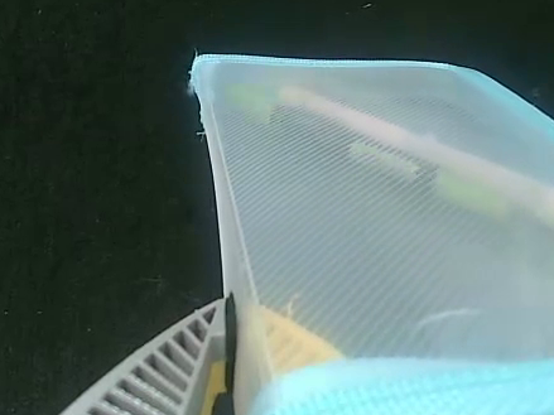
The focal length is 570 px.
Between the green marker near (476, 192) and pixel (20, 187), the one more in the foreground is the green marker near (476, 192).
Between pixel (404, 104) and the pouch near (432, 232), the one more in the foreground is the pouch near (432, 232).
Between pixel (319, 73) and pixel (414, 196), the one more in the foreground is pixel (414, 196).
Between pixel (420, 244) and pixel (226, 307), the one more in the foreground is pixel (226, 307).
